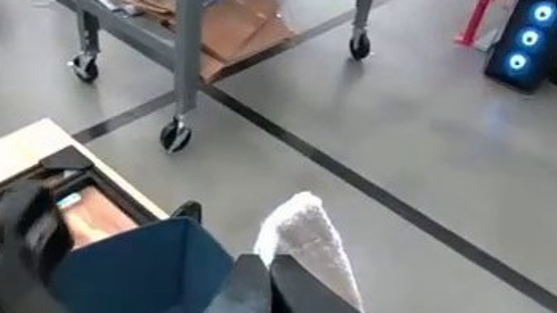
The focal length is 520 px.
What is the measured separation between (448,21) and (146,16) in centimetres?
202.0

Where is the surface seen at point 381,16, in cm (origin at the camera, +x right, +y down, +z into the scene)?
(58.3, -80.1, 313.4)

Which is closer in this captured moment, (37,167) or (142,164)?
(37,167)

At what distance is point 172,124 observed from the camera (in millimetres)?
1919

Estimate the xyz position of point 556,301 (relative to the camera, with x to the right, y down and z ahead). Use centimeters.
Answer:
(86.4, 45.6, 168.2)

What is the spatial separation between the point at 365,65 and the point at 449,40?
60.8 centimetres

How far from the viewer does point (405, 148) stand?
2198mm

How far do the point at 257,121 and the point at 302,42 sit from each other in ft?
2.52

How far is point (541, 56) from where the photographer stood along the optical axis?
2.46m

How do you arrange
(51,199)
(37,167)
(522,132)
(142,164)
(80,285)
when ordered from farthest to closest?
(522,132) → (142,164) → (37,167) → (80,285) → (51,199)

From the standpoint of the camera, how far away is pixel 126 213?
720mm

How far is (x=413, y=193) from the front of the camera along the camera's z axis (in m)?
1.99

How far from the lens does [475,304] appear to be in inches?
64.13

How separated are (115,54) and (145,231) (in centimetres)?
204.9

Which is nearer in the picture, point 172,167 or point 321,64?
point 172,167

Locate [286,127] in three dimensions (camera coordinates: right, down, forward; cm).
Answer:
(2.6, -11.7, 219.5)

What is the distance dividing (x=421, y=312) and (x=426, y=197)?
1.720 ft

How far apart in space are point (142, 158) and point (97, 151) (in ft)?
0.56

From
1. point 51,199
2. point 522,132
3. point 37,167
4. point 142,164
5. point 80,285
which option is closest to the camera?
point 51,199

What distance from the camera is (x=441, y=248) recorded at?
1790 mm

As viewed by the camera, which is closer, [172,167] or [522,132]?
[172,167]

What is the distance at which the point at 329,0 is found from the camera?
3.21m

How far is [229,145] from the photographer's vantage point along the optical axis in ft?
6.72
